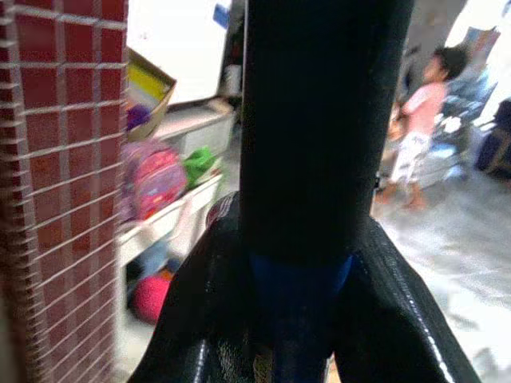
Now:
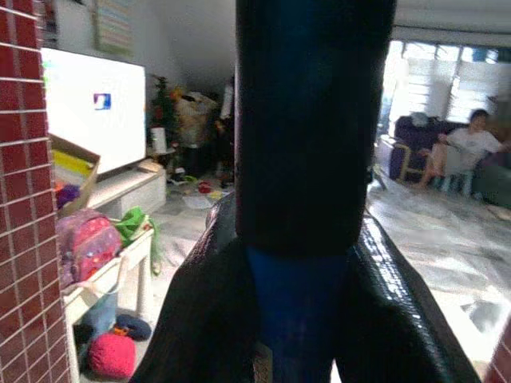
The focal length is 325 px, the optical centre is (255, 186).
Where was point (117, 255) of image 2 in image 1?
[181, 198]
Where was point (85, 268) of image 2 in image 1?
[144, 206]
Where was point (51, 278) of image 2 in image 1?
[108, 213]
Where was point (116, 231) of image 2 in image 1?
[181, 171]
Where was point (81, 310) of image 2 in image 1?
[134, 253]
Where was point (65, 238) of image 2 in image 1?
[128, 169]
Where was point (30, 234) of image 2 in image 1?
[91, 156]
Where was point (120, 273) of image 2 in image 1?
[180, 217]
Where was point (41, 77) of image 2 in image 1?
out of view
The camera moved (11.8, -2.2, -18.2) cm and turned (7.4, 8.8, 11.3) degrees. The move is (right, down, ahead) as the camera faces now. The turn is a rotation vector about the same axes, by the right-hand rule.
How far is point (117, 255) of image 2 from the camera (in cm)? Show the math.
In image 1: (181, 198)
Lens distortion: small
Corrected for the turn = (181, 198) rotated by (-7.4, -8.8, -11.3) degrees = (133, 262)
Parallax in x = 133 - 117 = 16 px
Pixels from centre = 133 - 255 = -122 px
Depth = (focal length * move right - pixels from centre * move ahead) / parallax = (325 * 11.8 - (-122) * (-18.2)) / 16 = (3835 - 2220.4) / 16 = 1614.6 / 16 = 100.9 cm
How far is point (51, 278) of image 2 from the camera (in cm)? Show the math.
In image 1: (108, 213)
Lens distortion: small
Corrected for the turn = (108, 213) rotated by (-7.4, -8.8, -11.3) degrees = (52, 297)
Parallax in y = 297 - 278 = 19 px
Pixels from centre = 297 - 186 = 111 px
Depth = (focal length * move down - pixels from centre * move ahead) / parallax = (325 * (-2.2) - 111 * (-18.2)) / 19 = (-715 - (-2020.2)) / 19 = 1305.2 / 19 = 68.7 cm
